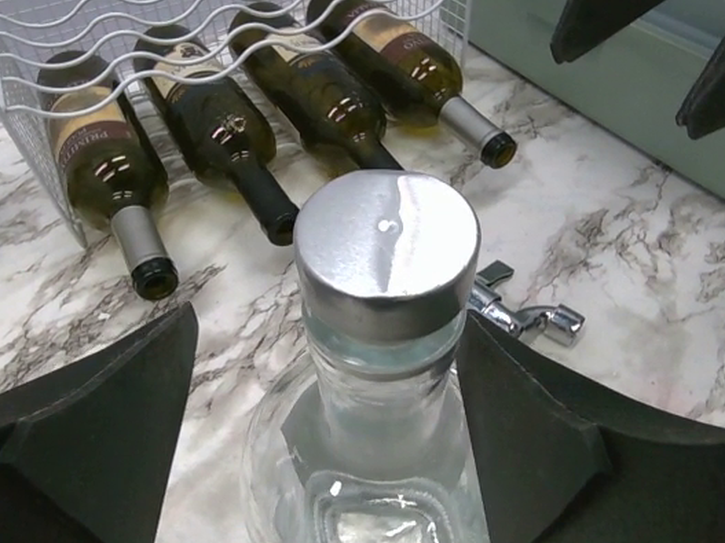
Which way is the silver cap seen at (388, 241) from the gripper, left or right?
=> right
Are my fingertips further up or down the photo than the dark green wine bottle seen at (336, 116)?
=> down
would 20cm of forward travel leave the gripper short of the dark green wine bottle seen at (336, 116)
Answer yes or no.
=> yes
